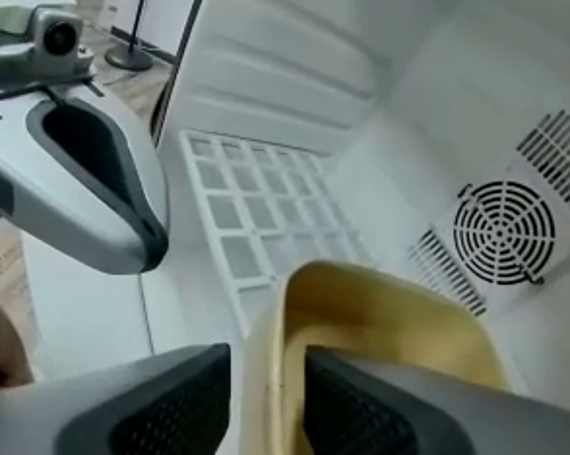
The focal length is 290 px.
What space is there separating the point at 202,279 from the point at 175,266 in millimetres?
37

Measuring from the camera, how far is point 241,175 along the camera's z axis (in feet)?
0.745

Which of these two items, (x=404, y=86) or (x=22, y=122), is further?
(x=404, y=86)

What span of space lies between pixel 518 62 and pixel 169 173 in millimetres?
318

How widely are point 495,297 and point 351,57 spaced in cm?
23.5

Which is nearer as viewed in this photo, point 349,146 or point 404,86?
point 404,86

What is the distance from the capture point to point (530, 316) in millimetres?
187

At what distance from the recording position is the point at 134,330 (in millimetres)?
318

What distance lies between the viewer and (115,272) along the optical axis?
111 millimetres

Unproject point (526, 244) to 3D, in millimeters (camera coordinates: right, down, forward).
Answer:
(180, 15, 184)

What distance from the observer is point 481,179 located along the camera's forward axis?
0.217 meters

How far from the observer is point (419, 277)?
273 millimetres

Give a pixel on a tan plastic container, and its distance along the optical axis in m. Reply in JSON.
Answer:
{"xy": [400, 318], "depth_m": 0.152}

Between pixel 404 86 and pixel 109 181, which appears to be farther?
pixel 404 86

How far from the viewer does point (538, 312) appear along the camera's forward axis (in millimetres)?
182

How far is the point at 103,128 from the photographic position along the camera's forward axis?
0.130 m

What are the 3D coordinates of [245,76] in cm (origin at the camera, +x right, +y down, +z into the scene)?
(-3.0, -11.7, 20.8)

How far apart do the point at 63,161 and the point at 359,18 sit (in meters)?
0.228

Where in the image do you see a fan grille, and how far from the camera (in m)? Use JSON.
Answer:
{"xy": [505, 229], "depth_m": 0.196}
